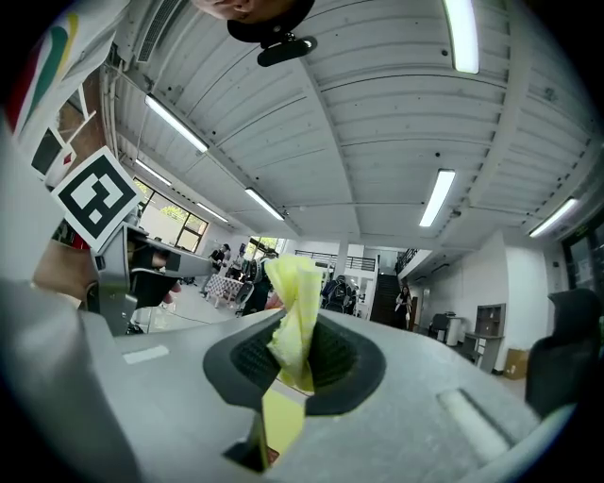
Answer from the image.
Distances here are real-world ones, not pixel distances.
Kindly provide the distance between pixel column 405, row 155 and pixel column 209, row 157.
About 3.02m apart.
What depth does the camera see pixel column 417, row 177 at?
Looks like 1.59m.
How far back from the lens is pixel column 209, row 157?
2.09m.
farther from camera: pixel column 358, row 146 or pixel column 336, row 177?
Pixel column 336, row 177 is the more distant one.
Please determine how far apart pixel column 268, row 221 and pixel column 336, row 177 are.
The distance is about 2.74m.
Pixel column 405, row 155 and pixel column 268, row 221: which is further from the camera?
I think pixel column 268, row 221.
